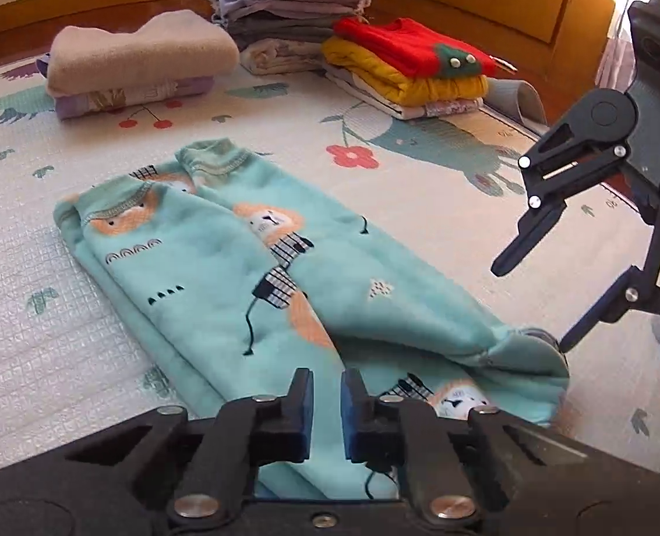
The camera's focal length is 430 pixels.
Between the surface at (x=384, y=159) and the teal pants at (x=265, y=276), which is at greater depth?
The surface at (x=384, y=159).
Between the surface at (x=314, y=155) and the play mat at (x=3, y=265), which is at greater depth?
The surface at (x=314, y=155).
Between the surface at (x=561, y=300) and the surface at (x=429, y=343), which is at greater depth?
The surface at (x=561, y=300).
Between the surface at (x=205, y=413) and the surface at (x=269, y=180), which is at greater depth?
The surface at (x=269, y=180).
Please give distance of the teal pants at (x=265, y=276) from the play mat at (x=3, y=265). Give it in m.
Around 0.221 m.
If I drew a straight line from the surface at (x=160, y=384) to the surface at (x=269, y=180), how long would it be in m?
Around 0.203 m.
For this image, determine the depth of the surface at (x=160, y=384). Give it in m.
Around 0.232 m.
